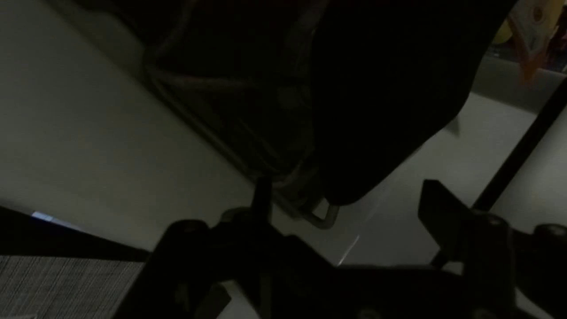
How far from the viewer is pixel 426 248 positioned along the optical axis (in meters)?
0.332

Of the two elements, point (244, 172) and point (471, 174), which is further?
point (471, 174)

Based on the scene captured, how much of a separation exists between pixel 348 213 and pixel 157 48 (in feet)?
0.809

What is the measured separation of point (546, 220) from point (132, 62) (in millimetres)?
347

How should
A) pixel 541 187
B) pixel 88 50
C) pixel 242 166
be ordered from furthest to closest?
pixel 541 187
pixel 242 166
pixel 88 50

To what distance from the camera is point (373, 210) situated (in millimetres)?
357

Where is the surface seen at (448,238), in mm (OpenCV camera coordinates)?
(68, 32, 136)

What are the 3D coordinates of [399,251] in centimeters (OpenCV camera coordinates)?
(11.8, 9.5, 33.8)

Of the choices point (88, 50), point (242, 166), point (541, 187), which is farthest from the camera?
point (541, 187)

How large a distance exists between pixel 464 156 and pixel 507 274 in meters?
0.300

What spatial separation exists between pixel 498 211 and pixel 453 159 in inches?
2.65

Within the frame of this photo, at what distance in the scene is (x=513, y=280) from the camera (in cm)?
8.3

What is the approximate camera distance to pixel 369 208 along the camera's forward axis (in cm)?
35.5

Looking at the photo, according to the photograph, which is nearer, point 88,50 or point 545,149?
point 88,50

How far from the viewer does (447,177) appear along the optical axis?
0.349 meters

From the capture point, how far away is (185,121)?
17.2cm

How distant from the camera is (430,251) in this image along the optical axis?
12.97 inches

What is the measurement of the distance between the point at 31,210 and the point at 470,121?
15.30 inches

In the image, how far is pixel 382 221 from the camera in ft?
1.154

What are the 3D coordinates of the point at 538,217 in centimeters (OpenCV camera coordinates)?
(22.8, 5.1, 29.4)

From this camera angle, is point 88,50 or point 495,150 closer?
point 88,50

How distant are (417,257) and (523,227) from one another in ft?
0.317

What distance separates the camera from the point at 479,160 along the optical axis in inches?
13.55
